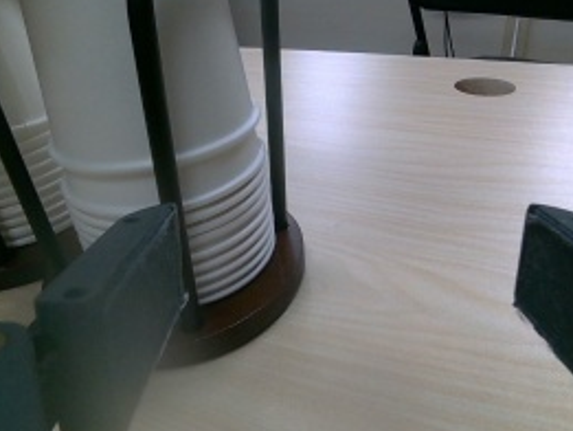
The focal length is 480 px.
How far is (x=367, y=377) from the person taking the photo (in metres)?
0.16

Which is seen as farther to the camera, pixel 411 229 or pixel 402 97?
pixel 402 97

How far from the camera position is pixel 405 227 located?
0.23m

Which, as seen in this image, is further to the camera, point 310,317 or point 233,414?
point 310,317

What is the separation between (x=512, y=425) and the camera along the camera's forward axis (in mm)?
140

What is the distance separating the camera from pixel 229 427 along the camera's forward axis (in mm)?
149

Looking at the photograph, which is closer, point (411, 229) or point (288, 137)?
point (411, 229)

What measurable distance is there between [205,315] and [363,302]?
6.1 cm

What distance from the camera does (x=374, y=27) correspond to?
149.4 cm

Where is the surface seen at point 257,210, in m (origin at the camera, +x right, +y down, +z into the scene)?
(-0.011, -0.002, 0.184)

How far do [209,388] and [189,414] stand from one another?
0.01 m

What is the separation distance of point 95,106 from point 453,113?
0.28 metres

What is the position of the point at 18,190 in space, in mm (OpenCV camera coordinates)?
(-95, -9, 174)

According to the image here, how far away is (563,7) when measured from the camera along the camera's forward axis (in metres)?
0.80

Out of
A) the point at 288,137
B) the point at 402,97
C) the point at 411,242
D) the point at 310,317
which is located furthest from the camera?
the point at 402,97

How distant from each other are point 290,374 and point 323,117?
0.768ft

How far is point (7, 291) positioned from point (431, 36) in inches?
57.92

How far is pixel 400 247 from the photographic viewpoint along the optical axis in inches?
8.53

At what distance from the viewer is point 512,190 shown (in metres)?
0.25

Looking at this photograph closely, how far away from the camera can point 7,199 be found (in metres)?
0.21

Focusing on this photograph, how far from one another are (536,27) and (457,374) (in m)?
1.48

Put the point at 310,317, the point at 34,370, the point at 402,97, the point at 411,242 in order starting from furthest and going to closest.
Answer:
1. the point at 402,97
2. the point at 411,242
3. the point at 310,317
4. the point at 34,370

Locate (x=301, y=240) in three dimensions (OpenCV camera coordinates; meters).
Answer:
(0.007, 0.011, 0.213)
